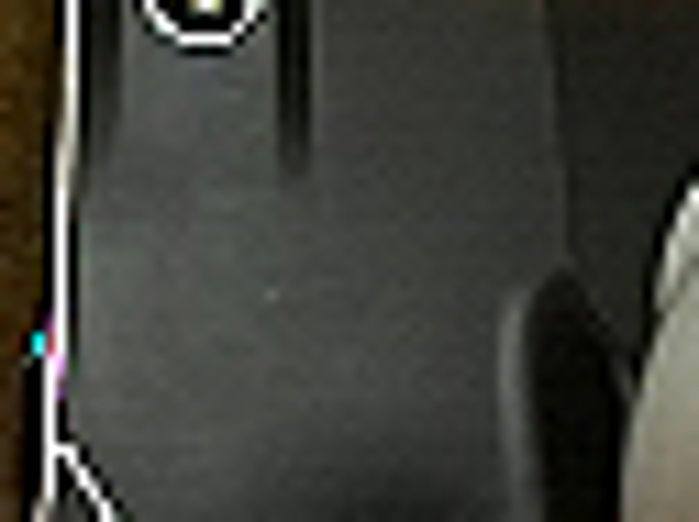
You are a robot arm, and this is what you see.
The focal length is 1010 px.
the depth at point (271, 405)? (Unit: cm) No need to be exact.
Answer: ~43 cm.
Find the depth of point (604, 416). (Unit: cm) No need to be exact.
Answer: ~45 cm.
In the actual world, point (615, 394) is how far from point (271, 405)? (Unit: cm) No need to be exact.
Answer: ~15 cm.
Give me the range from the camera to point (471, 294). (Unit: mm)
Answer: ~453 mm.
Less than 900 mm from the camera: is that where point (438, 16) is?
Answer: Yep.
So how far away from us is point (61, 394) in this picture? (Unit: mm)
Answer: ~419 mm.
